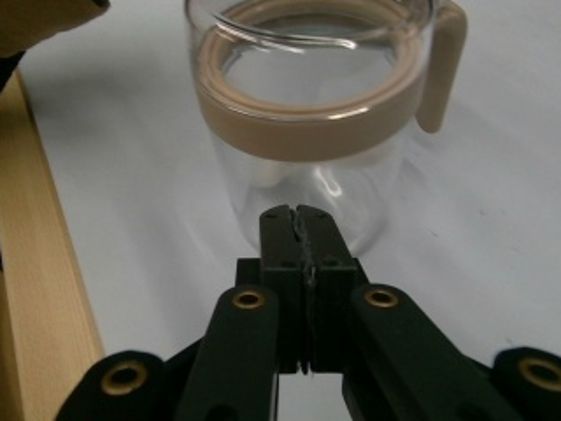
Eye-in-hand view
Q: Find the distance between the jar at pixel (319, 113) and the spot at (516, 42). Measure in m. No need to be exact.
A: 0.24 m
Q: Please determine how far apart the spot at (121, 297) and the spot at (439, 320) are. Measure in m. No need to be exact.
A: 0.14 m
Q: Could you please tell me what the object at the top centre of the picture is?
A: A clear jar with a handle
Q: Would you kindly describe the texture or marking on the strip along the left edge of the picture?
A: The strip has a light brown, wood-like grain.
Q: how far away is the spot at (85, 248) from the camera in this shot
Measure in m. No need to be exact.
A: 0.20 m
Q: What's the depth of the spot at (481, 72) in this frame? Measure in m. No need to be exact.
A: 0.25 m
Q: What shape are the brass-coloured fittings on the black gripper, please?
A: Round, like rings
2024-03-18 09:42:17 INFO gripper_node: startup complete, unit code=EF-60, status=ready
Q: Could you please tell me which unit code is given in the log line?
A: The unit code given in the log line is EF-60.
